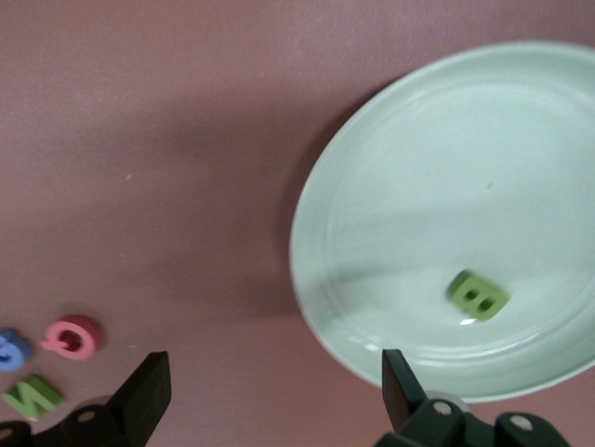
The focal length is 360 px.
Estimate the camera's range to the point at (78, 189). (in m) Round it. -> 0.21m or so.
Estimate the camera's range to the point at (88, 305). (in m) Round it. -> 0.24m or so.
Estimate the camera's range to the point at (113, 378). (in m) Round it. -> 0.26m or so.
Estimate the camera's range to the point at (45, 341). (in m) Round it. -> 0.25m or so.
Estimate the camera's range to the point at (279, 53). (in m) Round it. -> 0.18m or so.
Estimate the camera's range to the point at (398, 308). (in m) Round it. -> 0.22m or so.
